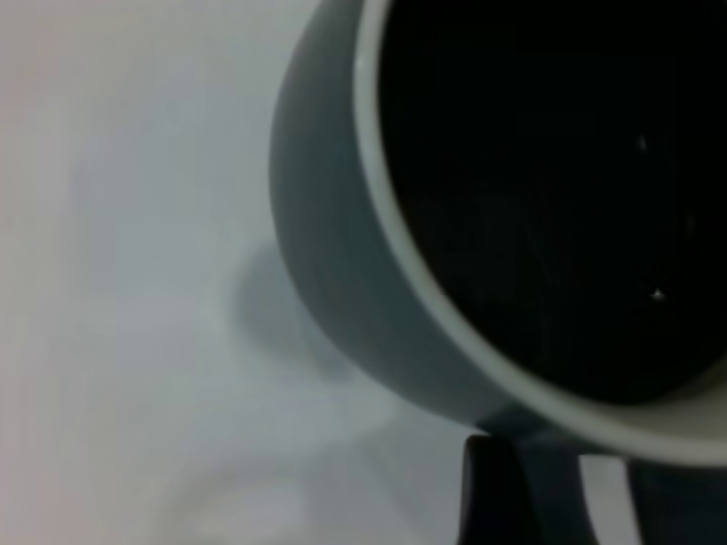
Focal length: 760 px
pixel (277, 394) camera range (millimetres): 174
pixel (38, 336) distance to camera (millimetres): 164
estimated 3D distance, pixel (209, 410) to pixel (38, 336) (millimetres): 40
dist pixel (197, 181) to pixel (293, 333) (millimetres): 41
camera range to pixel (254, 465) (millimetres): 173
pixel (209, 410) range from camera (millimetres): 171
